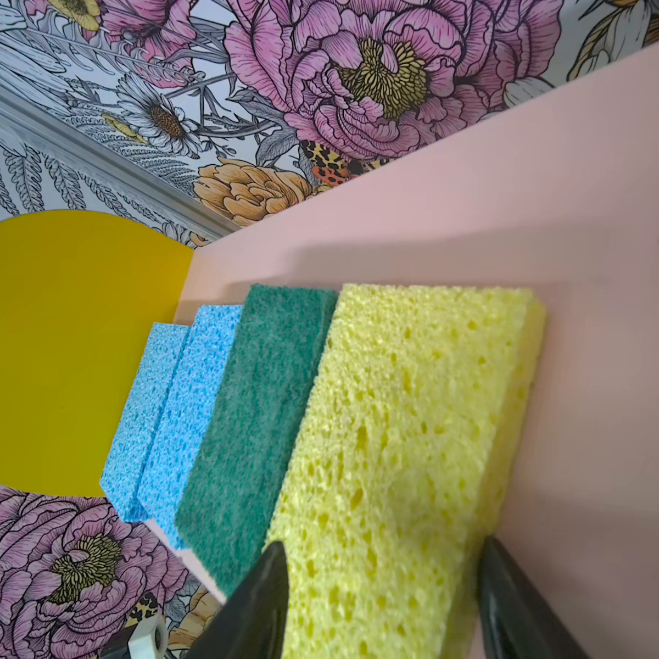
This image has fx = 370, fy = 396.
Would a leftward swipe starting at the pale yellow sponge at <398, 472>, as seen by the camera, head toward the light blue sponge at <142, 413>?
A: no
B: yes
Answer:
B
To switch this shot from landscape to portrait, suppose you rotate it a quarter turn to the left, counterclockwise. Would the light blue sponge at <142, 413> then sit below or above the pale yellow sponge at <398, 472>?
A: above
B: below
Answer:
B
